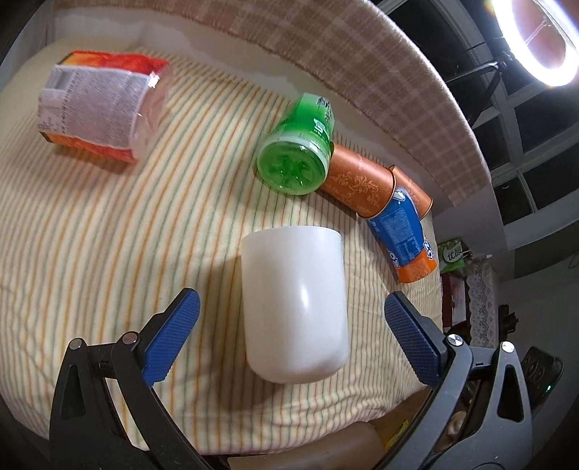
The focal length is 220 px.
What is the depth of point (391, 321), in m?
0.10
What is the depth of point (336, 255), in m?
0.14
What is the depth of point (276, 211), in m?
0.21
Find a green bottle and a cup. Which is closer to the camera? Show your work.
Green bottle: at (296, 152), depth ≈ 17.7 cm
Cup: at (292, 268), depth ≈ 12.2 cm
Comparison: 12.2 < 17.7
Closer to the camera: cup
